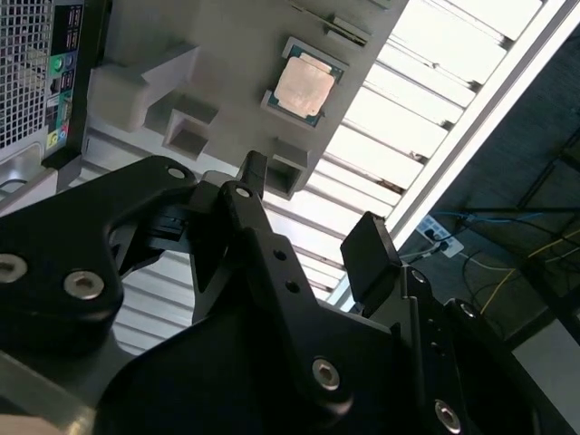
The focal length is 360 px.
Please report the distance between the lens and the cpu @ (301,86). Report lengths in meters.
0.308 m
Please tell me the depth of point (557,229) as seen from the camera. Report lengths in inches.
52.4 in
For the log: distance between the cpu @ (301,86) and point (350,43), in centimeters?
5.3 cm
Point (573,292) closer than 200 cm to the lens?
yes
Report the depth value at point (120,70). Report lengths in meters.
0.199 m
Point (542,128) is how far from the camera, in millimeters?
1157 mm
